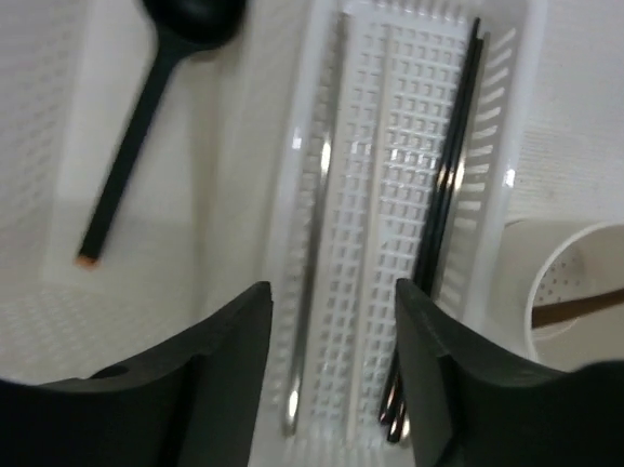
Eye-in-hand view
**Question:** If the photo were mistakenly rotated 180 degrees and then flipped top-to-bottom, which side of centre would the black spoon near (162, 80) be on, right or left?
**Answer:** Right.

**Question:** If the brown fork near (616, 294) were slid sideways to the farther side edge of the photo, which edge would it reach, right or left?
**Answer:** Left.

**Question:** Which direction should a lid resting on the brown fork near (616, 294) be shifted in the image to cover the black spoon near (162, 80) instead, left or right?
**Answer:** Left.

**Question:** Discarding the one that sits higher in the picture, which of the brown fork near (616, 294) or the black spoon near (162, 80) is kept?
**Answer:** The brown fork.

